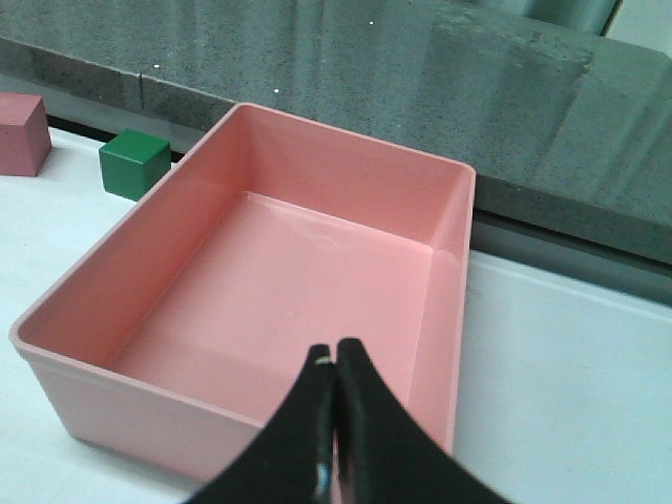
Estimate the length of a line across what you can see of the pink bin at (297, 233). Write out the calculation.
Physical size ≈ 24.8 cm
Opposite edges: (62, 278), (462, 311)
Size in the image = √((462 - 62)² + (311 - 278)²) = 401 px
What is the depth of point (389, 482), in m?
0.064
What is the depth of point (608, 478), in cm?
38.5
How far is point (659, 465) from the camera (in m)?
0.401
